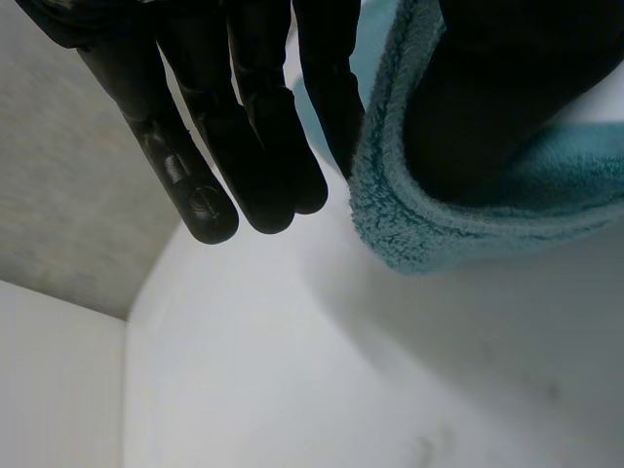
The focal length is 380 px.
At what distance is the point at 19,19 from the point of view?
0.487 metres

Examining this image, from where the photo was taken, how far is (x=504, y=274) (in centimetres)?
15.0

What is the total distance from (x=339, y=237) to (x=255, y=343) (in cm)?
9.7

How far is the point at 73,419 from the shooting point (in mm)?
405

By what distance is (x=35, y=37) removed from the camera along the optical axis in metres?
0.499

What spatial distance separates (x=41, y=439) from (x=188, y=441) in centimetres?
18.7

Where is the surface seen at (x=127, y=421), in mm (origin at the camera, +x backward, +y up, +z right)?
(-423, -206, -207)

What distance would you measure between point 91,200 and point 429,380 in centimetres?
58.9

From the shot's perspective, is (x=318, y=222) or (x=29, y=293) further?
(x=29, y=293)

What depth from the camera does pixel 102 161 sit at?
1.881 feet

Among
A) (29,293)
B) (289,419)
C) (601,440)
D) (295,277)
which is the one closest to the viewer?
(601,440)

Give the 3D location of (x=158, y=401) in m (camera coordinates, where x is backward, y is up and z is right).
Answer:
(-0.372, -0.161, -0.151)

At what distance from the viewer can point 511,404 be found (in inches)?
5.03

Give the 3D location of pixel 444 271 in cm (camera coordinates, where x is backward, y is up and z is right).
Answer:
(-17.1, -1.5, 5.9)

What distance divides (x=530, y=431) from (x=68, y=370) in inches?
20.37

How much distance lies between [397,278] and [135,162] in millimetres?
529

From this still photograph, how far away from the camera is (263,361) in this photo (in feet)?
0.827

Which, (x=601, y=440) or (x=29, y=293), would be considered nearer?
(x=601, y=440)

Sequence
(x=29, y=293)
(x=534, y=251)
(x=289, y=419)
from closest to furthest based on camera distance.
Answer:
(x=534, y=251), (x=289, y=419), (x=29, y=293)

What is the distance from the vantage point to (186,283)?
1.520 ft

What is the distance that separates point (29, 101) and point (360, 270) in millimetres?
548

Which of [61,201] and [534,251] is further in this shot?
[61,201]

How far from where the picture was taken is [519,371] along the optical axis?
0.428 ft
